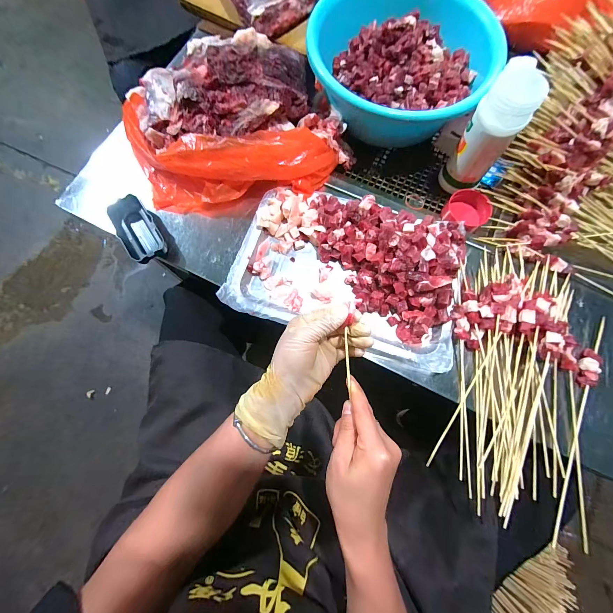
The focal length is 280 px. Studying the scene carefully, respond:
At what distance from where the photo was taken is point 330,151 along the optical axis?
16.80 inches

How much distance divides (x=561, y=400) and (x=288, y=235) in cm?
43.4

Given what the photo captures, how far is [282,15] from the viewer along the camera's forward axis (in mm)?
480

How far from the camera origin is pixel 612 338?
38.6 cm

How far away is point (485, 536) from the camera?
356 mm

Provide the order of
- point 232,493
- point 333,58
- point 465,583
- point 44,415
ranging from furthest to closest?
point 44,415 → point 333,58 → point 465,583 → point 232,493

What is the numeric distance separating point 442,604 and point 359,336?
0.338 meters

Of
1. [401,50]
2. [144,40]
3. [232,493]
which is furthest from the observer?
[144,40]

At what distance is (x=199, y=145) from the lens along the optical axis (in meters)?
0.374

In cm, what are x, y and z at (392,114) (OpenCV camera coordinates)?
(13.3, -29.9, 42.9)

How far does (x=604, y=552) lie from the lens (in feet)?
3.336

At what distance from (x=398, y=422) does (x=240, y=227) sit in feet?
2.205

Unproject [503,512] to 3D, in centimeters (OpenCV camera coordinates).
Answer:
(23.4, 24.5, 32.7)

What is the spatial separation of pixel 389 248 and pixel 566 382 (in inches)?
11.62

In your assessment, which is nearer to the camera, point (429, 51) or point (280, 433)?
point (280, 433)

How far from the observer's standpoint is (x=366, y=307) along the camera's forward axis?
38.6 cm

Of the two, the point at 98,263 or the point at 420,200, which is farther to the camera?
the point at 98,263

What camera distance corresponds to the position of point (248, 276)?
1.321 feet

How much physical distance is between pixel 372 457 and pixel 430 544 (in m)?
0.234

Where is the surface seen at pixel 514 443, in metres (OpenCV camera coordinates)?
(0.257, 0.170, 0.342)

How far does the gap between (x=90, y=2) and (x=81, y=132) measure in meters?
0.799

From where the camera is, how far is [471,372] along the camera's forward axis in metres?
0.372

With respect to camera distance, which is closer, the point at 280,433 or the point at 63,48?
the point at 280,433
